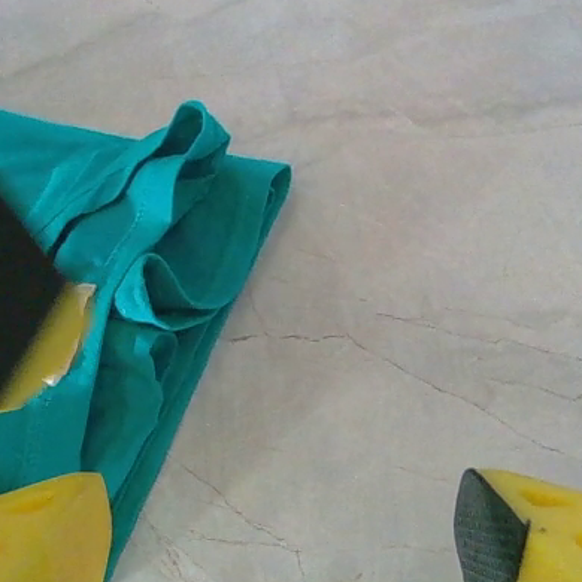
The axial distance from the jaws to the teal cloth at (x=158, y=220) is seventeen centimetres.
The TCP must translate sideways to align with the teal cloth at (x=158, y=220), by five centimetres to the left.
